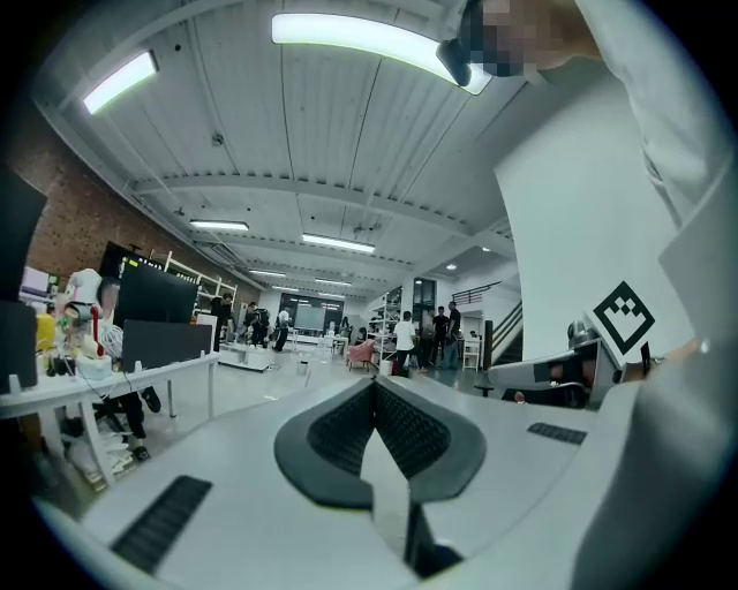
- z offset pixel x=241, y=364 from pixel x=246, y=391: 0.9 m
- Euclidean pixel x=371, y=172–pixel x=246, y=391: 3.4 m
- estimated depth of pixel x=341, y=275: 5.3 m
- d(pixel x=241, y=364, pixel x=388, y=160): 4.2 m
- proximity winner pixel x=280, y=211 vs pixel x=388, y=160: pixel x=388, y=160
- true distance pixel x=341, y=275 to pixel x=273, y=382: 3.5 m
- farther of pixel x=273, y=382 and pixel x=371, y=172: pixel x=273, y=382
